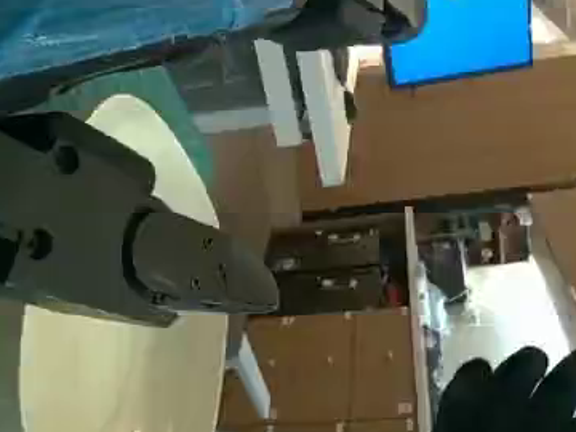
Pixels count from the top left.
Is the point at (176, 421) out past 30 centimeters from the camera?
(A) Yes
(B) No
(A)
So how far is the point at (477, 39) from the point at (464, 64)?
(A) 11.1 centimeters
(B) 6.8 centimeters
(B)
I want to know how far the point at (464, 64) is from the camera.
(A) 97.4 centimeters
(B) 143.3 centimeters
(B)
